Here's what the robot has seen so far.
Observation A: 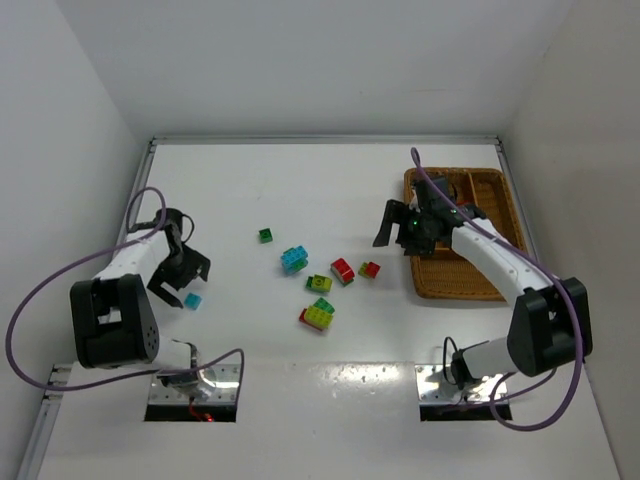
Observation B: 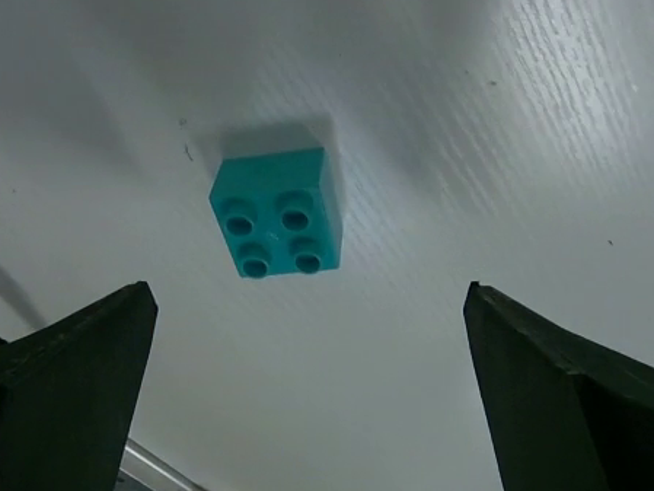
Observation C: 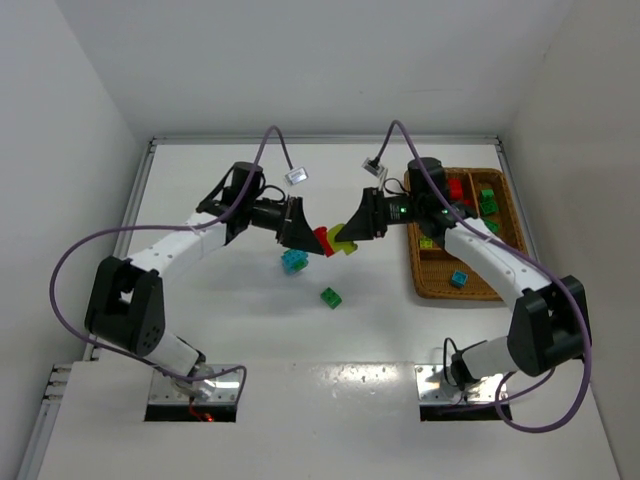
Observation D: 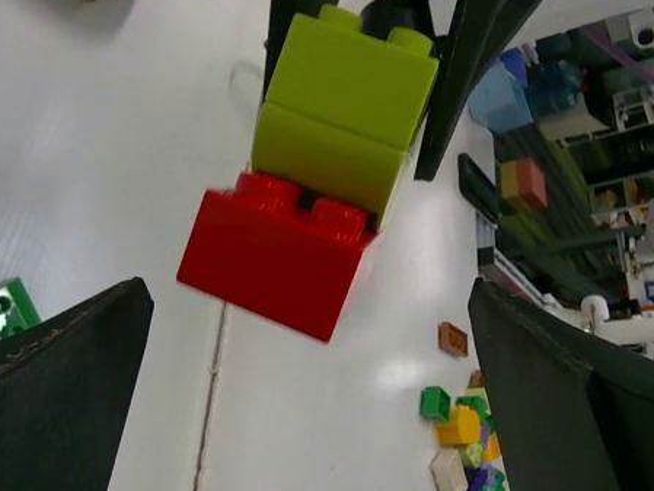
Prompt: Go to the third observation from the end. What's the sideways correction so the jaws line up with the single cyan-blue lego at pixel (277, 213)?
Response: left: 0.3in

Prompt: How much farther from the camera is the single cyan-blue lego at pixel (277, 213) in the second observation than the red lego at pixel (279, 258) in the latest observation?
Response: 2.2in

